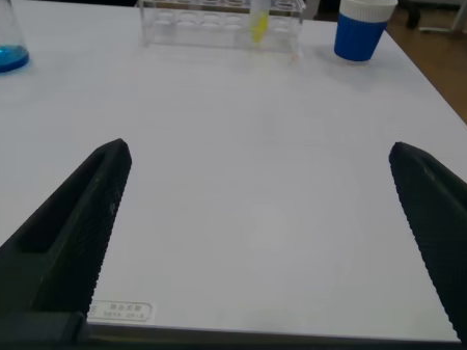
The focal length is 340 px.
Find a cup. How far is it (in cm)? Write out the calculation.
Location: (367, 6)
Edges: (339, 16), (386, 23)
Apparent span = sqrt((386 - 339)^2 + (23 - 16)^2) = 48 px
Real span: about 6.6 cm
Depth = focal length * real span / apparent span = 340 * 6.6 / 48 = 46.8 cm
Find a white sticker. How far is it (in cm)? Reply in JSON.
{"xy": [107, 310], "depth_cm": 22.1}
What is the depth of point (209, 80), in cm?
45.1
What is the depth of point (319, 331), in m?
0.221
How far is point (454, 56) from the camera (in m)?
2.388
